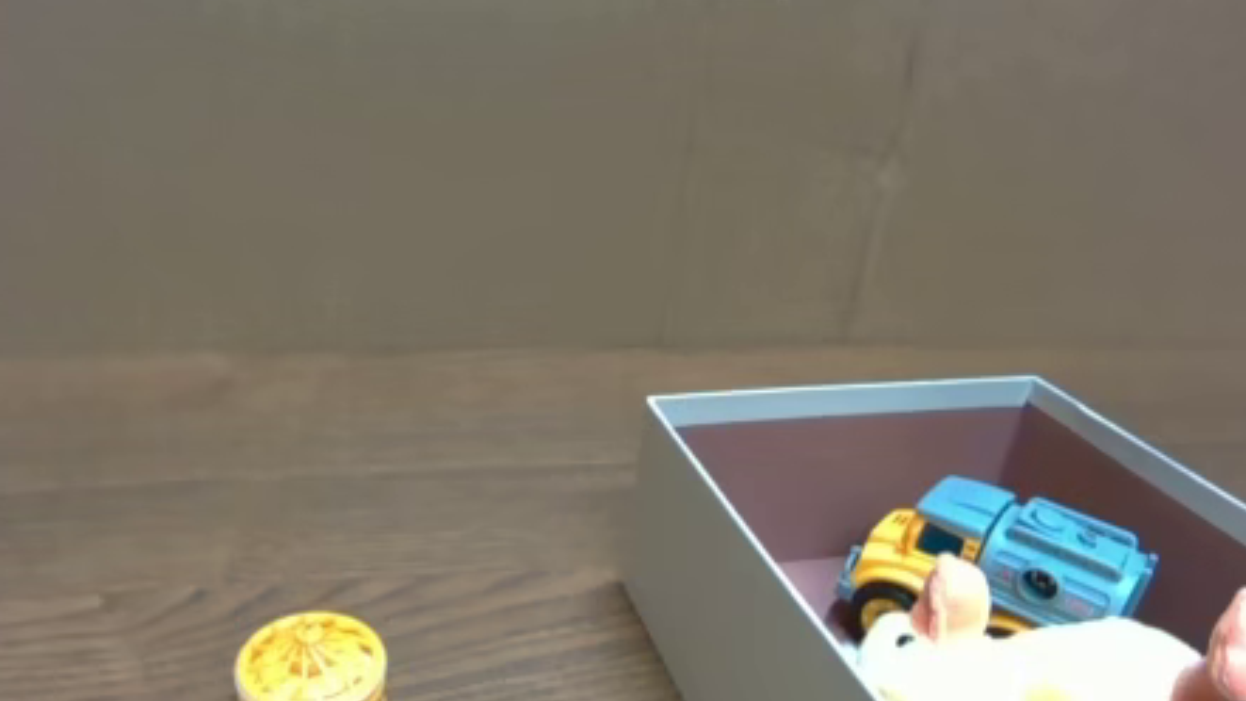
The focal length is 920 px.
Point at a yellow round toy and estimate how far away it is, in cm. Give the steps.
Pixel: (315, 657)
Endpoints: (235, 685), (382, 685)
Apparent size = 382 − 235 = 147 px
True size ≈ 4.9 cm
Distance = focal length × true size ÷ apparent size = 920 × 4.9 ÷ 147 = 30.7 cm
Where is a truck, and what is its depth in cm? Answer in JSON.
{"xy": [1069, 569], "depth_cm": 32.9}
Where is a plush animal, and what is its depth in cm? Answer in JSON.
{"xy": [1080, 676], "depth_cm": 28.8}
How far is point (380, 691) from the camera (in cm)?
31.9
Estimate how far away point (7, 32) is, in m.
0.48
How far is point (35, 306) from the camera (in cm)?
55.3
